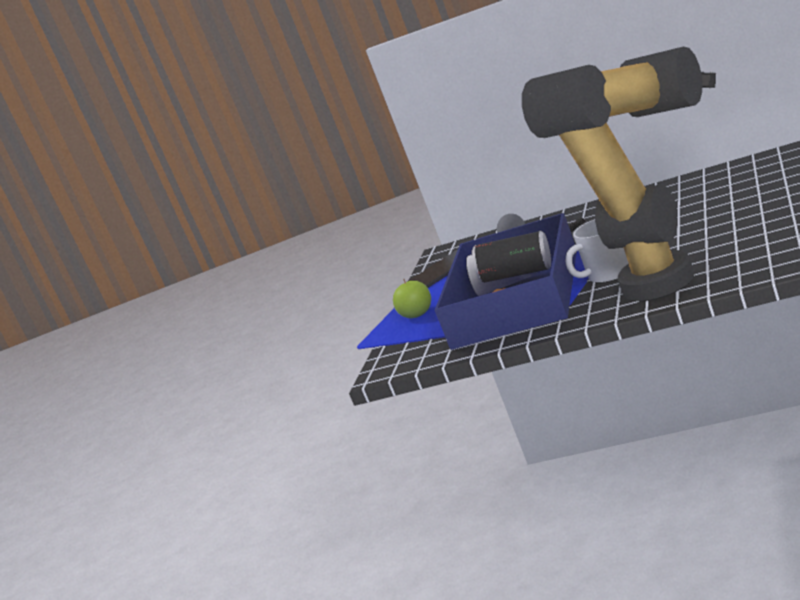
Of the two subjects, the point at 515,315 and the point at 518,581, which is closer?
the point at 515,315

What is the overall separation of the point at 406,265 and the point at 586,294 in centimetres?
272.3

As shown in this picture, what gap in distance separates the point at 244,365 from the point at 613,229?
2.652 meters

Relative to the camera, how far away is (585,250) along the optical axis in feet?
6.505

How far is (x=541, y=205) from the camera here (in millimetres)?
2614

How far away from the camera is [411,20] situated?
17.898ft

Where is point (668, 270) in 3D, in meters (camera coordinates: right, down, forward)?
(0.412, -0.045, 1.846)

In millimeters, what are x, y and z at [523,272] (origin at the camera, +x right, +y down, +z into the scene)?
(208, -46, 2024)

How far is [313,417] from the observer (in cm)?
364.7

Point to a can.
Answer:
(511, 257)

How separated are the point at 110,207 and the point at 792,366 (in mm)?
3786

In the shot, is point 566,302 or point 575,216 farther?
point 575,216

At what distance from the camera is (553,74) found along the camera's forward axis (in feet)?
5.637

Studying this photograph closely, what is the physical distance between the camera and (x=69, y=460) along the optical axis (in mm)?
4099

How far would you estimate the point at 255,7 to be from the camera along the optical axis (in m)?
5.400

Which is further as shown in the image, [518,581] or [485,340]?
[518,581]

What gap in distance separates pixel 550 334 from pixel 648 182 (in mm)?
782

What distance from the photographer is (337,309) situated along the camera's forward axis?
4.505 m
